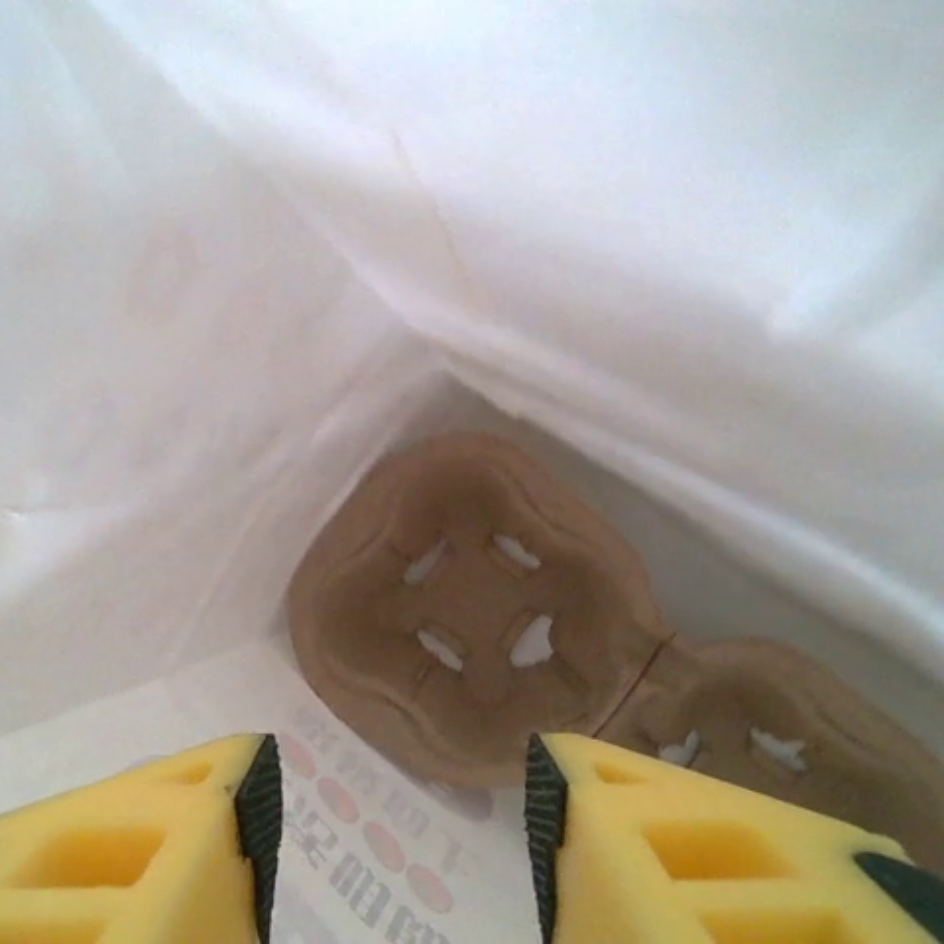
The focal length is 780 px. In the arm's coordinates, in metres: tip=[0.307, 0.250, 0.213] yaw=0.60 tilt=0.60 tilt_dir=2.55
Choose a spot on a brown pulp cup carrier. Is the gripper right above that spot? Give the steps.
Brown pulp cup carrier: pixel (553, 648)
Spot straight below the gripper: (528, 630)
Gap right in the image ≈ 0.008 m
Gap up in the image ≈ -0.006 m
Image right, in the arm's axes = (cos(yaw), sin(yaw)) = (cos(0.60), sin(0.60)) = (0.825, 0.565)
Image up, in the arm's axes = (-sin(yaw), cos(yaw)) = (-0.565, 0.825)
Move = gap right × image right + gap up × image up = 0.008 × (0.825, 0.565) + (-0.006) × (-0.565, 0.825) = (0.010, 0.000) m
Target = tip + move = (0.307, 0.250) + (0.010, 0.000) = (0.317, 0.250) m
Distance to move = √(0.010² + 0.000²) = 0.010 m
Lined up (within 0.02 m)? 0.010 < 0.02, so yes
